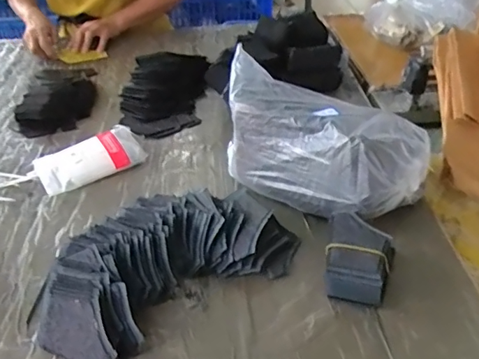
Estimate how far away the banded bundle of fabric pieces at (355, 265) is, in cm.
60.3
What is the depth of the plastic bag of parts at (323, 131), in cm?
71.1
